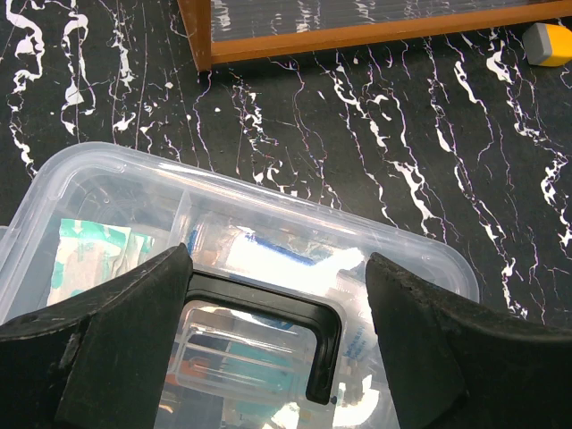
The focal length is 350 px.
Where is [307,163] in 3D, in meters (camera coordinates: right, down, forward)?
(0.025, -0.049, 0.320)

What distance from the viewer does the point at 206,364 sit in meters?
0.15

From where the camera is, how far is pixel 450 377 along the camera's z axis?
0.07 m

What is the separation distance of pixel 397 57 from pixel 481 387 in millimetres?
375

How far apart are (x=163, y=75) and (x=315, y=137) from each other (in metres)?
0.15

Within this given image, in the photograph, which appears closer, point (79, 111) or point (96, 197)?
point (96, 197)

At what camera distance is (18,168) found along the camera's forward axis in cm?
27.4

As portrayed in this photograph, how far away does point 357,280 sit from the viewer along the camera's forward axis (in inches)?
6.55

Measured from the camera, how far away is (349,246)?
170mm

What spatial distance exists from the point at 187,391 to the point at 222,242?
6.5 centimetres

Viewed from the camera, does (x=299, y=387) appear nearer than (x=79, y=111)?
Yes

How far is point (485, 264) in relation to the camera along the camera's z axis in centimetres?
32.8

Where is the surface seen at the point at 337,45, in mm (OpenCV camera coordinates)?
(56, -166, 336)

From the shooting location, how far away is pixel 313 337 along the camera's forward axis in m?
0.15

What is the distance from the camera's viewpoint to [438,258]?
0.18 meters

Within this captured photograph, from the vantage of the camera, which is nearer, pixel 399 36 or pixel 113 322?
pixel 113 322

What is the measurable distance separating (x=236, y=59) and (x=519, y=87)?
31.9 centimetres

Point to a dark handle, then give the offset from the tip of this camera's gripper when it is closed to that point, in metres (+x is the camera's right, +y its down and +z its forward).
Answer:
[259, 308], offset (-0.007, 0.021, 0.002)
